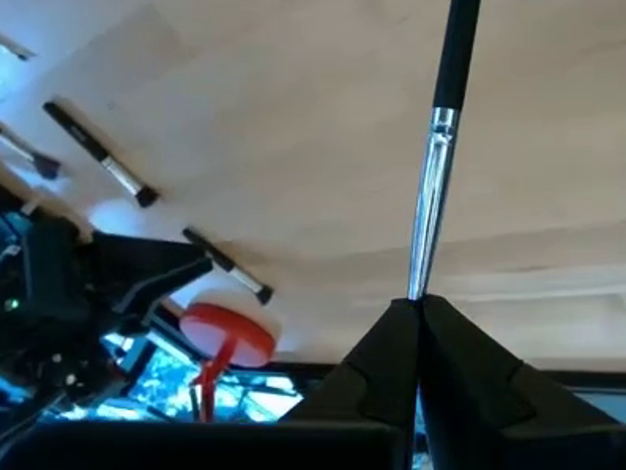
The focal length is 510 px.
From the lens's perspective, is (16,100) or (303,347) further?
(303,347)

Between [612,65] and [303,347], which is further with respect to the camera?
[303,347]

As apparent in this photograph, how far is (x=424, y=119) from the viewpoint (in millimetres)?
339

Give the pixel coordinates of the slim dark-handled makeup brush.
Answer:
(437, 131)

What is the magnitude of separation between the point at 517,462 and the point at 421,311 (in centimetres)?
4.5

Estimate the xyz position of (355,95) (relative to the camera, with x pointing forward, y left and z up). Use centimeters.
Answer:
(34.7, -3.0, 9.5)

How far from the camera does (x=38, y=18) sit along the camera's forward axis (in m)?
0.410

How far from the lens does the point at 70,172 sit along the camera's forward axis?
1.941ft

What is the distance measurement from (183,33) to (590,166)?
291 millimetres

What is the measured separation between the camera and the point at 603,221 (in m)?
0.347

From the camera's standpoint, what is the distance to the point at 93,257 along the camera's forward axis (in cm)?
38.5

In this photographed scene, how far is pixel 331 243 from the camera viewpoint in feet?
1.665

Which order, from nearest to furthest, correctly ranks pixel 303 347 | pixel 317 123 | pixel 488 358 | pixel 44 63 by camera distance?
pixel 488 358 < pixel 317 123 < pixel 44 63 < pixel 303 347

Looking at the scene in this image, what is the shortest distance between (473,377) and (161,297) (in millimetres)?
411

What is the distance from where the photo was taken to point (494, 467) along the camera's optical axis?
58 millimetres

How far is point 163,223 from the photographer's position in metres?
0.607

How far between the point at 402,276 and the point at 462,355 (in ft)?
1.433

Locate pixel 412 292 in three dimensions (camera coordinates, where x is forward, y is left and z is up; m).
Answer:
(0.104, -0.021, -0.012)
